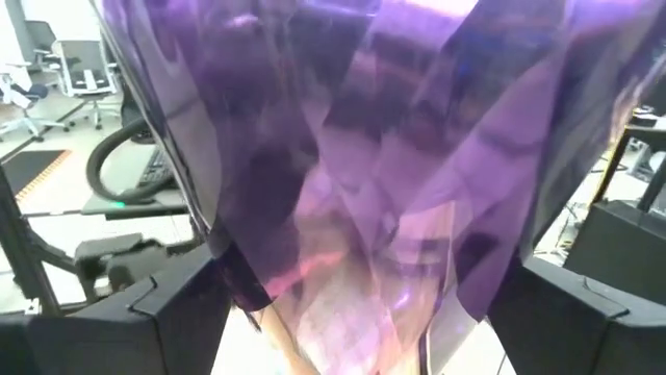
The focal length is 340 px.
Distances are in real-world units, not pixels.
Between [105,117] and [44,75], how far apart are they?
2.404ft

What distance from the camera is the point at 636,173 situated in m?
3.274

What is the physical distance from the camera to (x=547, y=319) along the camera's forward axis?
0.248 feet

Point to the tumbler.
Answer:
[343, 156]

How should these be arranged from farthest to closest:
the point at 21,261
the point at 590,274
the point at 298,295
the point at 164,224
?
the point at 590,274 → the point at 164,224 → the point at 21,261 → the point at 298,295

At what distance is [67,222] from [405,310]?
317.4cm

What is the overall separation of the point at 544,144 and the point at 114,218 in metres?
1.280

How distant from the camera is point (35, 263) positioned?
2.102 ft

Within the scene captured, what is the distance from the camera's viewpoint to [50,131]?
409.5 centimetres

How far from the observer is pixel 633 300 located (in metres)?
0.067

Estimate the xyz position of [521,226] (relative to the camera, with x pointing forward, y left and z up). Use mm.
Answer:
(71, -40, -8)

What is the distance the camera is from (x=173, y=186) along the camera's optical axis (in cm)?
121.2

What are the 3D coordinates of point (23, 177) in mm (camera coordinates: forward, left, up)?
(3067, 2816, 111)

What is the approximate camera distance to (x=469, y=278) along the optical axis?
0.253 feet

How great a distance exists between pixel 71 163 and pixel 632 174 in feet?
18.406

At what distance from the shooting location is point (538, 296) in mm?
78

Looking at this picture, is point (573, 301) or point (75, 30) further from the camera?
point (75, 30)
